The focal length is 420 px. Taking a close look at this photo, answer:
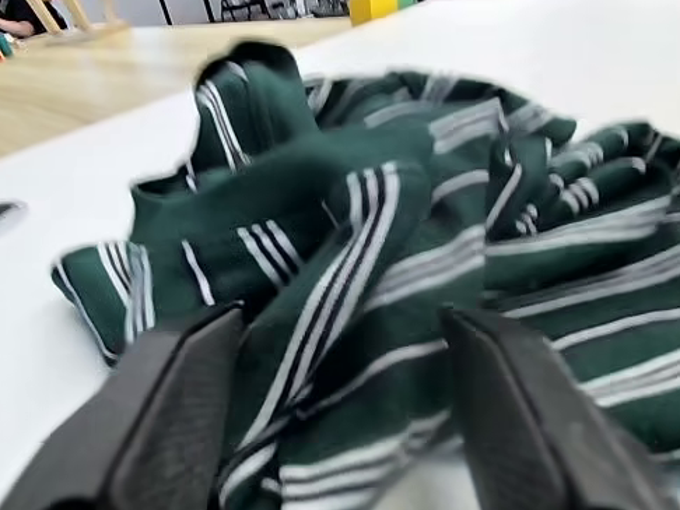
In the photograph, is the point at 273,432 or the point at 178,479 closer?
the point at 178,479

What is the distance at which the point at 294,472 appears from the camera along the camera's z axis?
8.9cm

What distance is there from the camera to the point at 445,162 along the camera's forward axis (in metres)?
0.115

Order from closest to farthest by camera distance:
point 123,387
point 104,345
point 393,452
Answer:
point 123,387 < point 393,452 < point 104,345

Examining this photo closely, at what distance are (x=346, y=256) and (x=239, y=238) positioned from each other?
0.036 m

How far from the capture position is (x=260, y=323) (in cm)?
9.8

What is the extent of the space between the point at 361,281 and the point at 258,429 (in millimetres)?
41

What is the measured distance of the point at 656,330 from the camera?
11.2 cm

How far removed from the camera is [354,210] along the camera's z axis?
0.101 meters

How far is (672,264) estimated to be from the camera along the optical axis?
0.413 feet

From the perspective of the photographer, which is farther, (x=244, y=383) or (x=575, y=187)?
(x=575, y=187)

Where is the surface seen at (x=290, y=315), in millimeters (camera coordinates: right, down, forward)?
(-11, 14, 97)

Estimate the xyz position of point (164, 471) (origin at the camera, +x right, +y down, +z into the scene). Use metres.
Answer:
(-0.025, 0.031, 0.059)

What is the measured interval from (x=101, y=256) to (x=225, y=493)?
10.7 centimetres

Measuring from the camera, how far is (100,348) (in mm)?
140

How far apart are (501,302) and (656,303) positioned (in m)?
0.040

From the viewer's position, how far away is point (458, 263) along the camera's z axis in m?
0.105

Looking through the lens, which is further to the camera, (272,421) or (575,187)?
(575,187)

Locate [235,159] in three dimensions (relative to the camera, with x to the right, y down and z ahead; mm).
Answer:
(-35, -31, 141)

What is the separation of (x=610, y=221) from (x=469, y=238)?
0.061m

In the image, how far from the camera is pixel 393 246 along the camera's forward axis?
0.330 feet

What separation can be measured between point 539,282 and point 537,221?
22 millimetres

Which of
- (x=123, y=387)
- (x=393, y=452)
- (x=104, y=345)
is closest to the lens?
(x=123, y=387)
